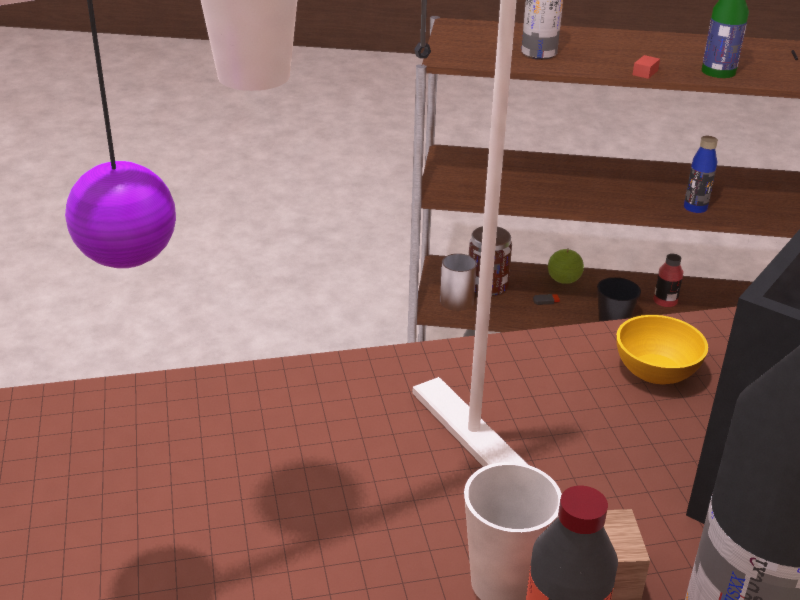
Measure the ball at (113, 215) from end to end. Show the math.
Real size ~ 6.5 cm
Edges: (65, 215), (175, 215)
Size in pixels = 175 - 65 = 110 px
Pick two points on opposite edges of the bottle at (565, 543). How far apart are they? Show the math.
Real size ~ 4.9 cm
Edges: (535, 543), (610, 543)
Size in pixels = 610 - 535 = 75 px
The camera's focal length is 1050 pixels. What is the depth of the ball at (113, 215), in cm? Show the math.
Depth = focal length * real size / size in pixels = 1050 * 6.5 / 110 = 62.0 cm
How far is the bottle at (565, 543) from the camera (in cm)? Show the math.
Depth = focal length * real size / size in pixels = 1050 * 4.9 / 75 = 68.6 cm
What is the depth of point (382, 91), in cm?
382.6
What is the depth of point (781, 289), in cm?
80.8
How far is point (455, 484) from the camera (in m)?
0.907
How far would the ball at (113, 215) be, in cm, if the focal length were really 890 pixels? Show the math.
Depth = focal length * real size / size in pixels = 890 * 6.5 / 110 = 52.6 cm
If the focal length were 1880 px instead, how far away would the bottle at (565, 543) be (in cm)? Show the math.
Depth = focal length * real size / size in pixels = 1880 * 4.9 / 75 = 122.8 cm
